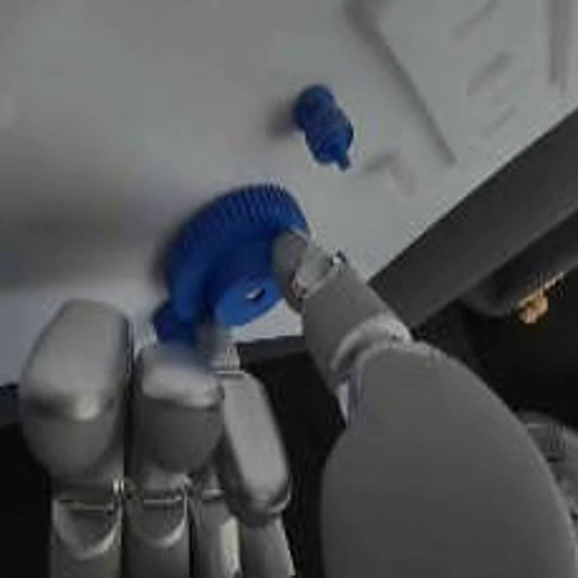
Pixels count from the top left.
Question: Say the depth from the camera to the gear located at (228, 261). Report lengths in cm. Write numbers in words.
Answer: Twelve centimetres

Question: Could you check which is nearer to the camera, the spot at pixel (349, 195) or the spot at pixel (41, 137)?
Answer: The spot at pixel (41, 137)

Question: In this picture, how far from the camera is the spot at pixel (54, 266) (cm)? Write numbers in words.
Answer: Nine centimetres

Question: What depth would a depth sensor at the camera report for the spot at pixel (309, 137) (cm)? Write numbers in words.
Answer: Ten centimetres

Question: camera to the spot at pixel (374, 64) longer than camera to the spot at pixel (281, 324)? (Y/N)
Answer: N

